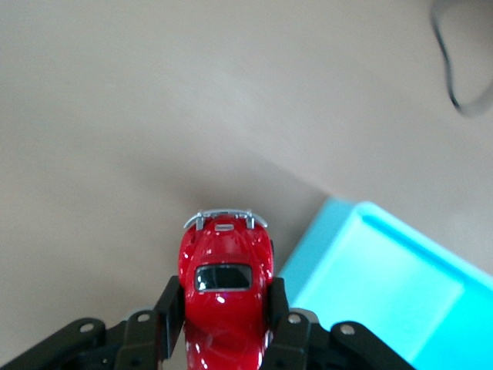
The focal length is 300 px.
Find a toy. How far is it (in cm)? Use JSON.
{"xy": [226, 297], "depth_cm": 12.2}
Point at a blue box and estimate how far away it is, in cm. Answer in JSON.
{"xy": [386, 284], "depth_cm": 38.4}
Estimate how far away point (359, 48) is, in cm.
34.4
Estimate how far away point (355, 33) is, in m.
0.34
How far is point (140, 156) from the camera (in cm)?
34.8
